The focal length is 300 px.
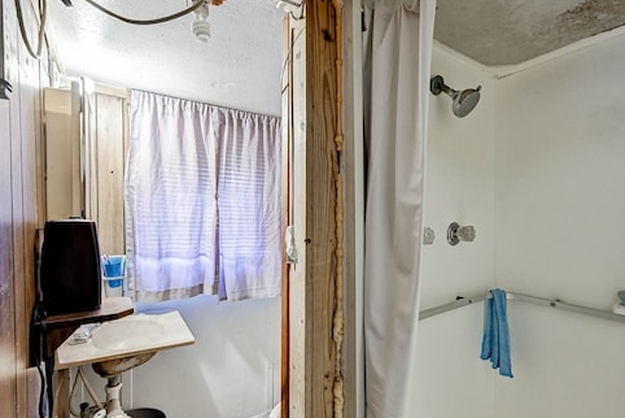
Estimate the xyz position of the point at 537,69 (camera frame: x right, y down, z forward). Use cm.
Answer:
(104, -64, 135)

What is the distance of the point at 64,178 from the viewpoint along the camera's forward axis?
3.64 feet

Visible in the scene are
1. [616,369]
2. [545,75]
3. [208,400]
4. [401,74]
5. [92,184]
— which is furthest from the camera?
[208,400]

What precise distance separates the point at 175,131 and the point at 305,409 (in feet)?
5.58

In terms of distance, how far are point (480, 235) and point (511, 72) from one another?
805 millimetres

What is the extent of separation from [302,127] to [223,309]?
1711mm

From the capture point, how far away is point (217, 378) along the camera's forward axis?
6.85 ft

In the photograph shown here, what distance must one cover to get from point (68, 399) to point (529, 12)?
2627 mm

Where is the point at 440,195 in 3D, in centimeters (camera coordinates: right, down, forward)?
(56, -6, 129)

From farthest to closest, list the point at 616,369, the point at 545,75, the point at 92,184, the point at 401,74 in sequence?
1. the point at 92,184
2. the point at 545,75
3. the point at 616,369
4. the point at 401,74

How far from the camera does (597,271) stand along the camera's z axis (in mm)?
1146

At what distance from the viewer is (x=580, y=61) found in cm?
122

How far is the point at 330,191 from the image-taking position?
2.82ft

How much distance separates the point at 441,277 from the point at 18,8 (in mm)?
1490

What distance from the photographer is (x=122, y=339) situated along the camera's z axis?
159 centimetres

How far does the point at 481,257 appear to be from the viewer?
1.43m

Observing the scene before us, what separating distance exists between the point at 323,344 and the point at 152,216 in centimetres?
144

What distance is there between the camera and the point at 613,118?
44.4 inches

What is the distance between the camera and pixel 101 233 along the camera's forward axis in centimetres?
175

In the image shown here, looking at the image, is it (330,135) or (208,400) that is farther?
(208,400)

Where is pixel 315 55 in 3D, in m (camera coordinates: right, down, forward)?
(0.01, -0.42, 0.84)

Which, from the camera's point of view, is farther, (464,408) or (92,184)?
(92,184)

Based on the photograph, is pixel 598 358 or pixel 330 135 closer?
pixel 330 135
